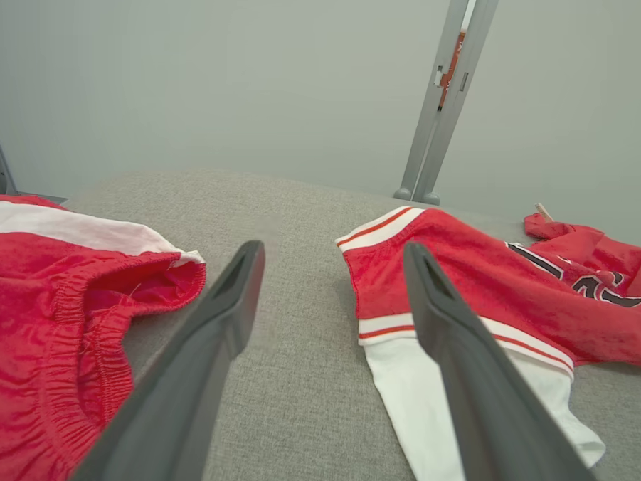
Operator: am i right that the spot at pixel 382,40 is further from camera than the red jersey garment at 508,294
Robot: Yes
Operator: Is the spot at pixel 474,356 more in the foreground than the spot at pixel 492,60?
Robot: Yes
Operator: Which is closest to the camera between the spot at pixel 354,182 and the spot at pixel 610,356?
Robot: The spot at pixel 610,356
Operator: From the camera, how far is the spot at pixel 257,117? (in cm)
Robot: Approx. 73.3 cm
